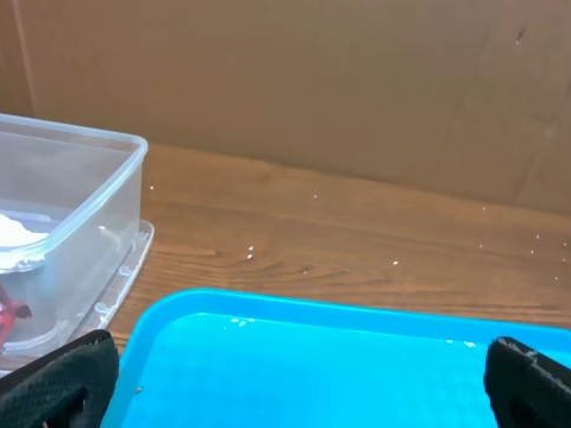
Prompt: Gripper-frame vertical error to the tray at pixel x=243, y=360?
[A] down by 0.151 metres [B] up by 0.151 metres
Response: [A] down by 0.151 metres

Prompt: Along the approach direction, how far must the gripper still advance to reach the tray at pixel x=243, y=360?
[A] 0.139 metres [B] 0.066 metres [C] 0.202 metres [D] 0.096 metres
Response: [A] 0.139 metres

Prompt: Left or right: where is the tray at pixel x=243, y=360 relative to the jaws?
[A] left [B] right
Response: [A] left

